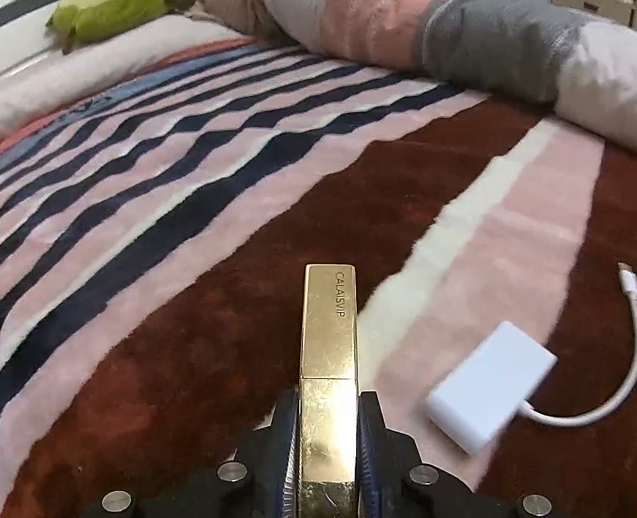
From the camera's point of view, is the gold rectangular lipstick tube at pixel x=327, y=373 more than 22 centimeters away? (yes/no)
no
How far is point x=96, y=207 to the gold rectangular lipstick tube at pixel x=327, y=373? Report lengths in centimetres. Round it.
23 centimeters
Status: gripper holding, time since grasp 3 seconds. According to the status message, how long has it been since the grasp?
It has been 3 seconds since the grasp.
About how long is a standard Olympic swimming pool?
A standard Olympic swimming pool is 50 metres long.
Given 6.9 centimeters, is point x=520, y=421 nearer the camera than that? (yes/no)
no
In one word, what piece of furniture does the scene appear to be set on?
Bed
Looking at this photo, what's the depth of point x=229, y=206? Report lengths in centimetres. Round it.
22 centimeters
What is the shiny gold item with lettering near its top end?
A rectangular lipstick tube
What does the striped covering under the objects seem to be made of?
It seems to be made of soft, fuzzy fabric.
